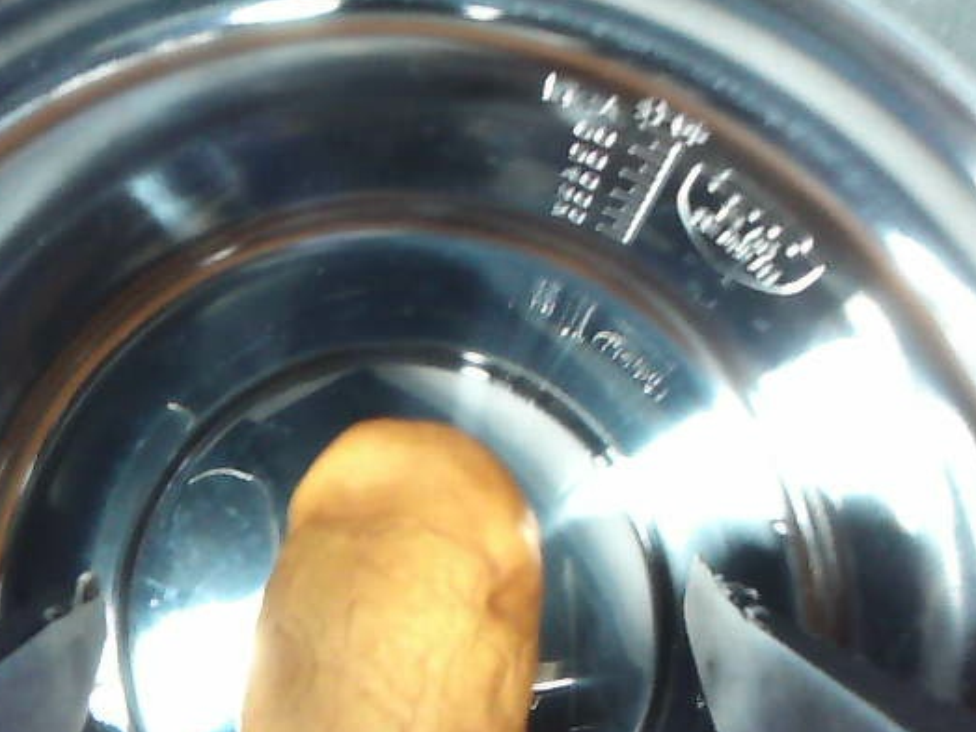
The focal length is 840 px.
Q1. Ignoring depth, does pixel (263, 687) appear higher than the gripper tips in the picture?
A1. no

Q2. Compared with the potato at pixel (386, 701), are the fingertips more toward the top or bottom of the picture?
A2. top

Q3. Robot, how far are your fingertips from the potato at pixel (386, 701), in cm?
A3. 3.5

